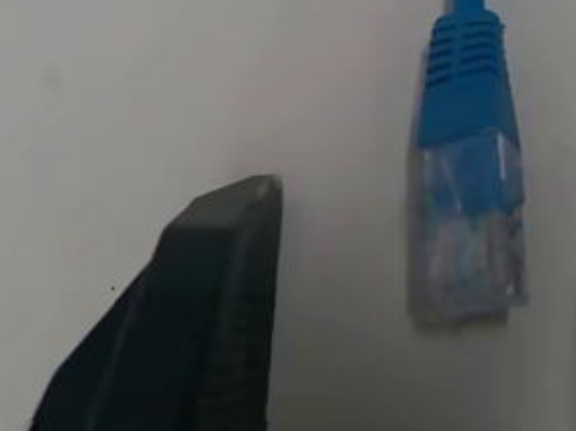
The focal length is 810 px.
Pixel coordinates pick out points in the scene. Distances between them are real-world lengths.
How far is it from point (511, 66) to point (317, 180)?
0.03 meters

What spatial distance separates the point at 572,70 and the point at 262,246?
0.05 m

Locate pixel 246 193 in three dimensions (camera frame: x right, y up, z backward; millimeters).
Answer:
(-5, 3, -98)

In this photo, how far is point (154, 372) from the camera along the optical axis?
0.07 m

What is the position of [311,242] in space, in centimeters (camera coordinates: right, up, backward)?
(0.3, -0.3, -10.2)

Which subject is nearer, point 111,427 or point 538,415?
point 111,427

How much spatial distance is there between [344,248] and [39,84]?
55 millimetres

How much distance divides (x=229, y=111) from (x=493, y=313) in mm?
46

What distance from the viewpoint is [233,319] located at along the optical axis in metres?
0.07

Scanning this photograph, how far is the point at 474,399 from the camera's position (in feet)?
0.30

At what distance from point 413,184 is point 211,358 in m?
0.04

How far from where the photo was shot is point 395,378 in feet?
0.31

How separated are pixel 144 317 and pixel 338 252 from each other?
3.5 centimetres

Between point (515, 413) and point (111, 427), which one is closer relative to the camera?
point (111, 427)

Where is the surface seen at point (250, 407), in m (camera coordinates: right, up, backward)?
(-0.004, -0.019, -0.083)

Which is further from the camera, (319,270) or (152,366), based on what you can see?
(319,270)

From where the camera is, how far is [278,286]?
10.1 centimetres

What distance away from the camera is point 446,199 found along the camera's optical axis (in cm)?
9.6

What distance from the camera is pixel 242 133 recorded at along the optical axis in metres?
0.11

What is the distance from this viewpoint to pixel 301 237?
103 mm

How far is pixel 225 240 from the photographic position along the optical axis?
0.08m
